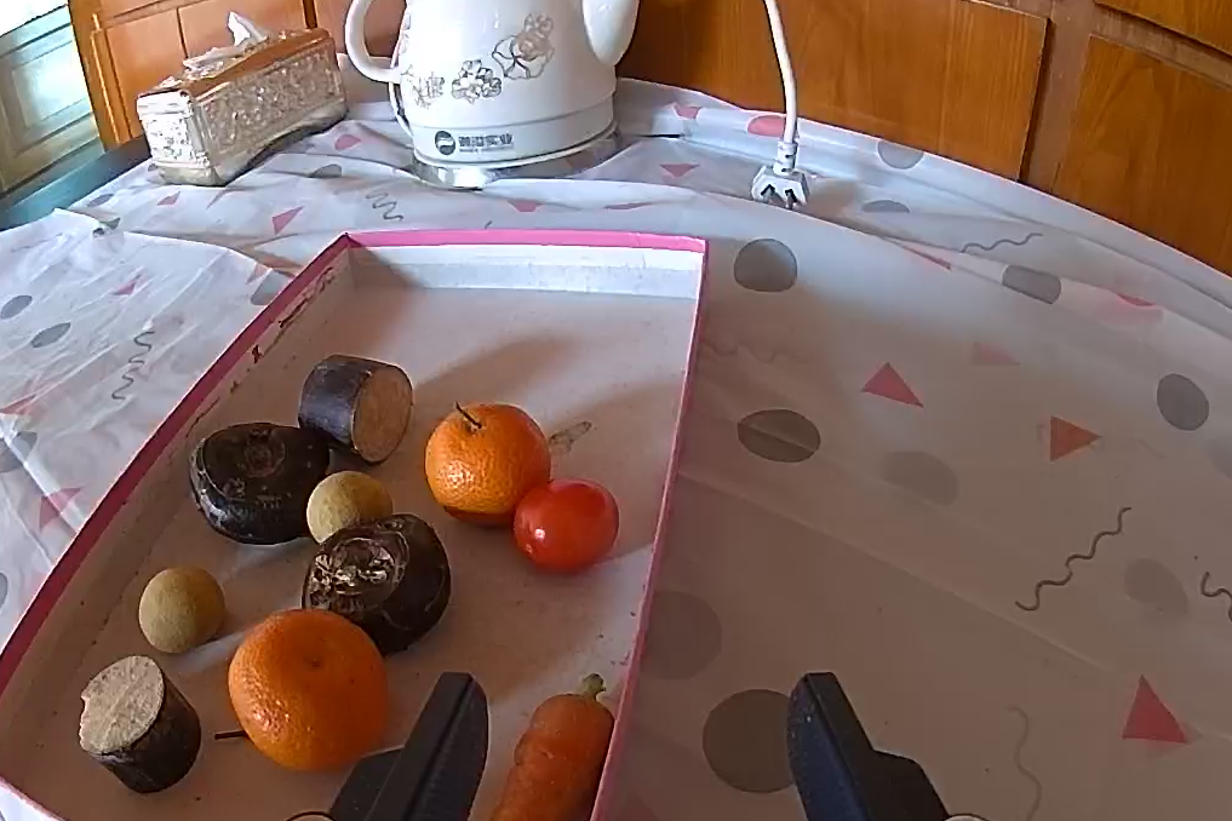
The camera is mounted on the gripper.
* **tablecloth (x, y):** x=1077, y=434
* **tapered carrot pixel:** x=538, y=791
* **glossy tomato pixel:** x=565, y=527
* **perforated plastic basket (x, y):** Not in the image
* **white flowered kettle in view:** True
